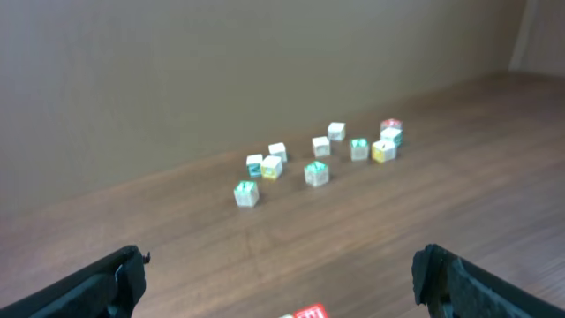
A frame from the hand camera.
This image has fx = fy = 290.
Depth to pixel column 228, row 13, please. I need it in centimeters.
That's 54.0 centimeters.

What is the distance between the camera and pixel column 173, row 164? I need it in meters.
Looks like 0.627 meters.

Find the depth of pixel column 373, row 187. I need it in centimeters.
Pixel column 373, row 187 sits about 47.2 centimeters away.

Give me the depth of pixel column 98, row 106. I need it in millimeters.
Close to 526 millimeters.

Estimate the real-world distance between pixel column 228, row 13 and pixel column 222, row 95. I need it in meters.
I'd say 0.158 meters.

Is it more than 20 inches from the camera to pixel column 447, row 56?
yes

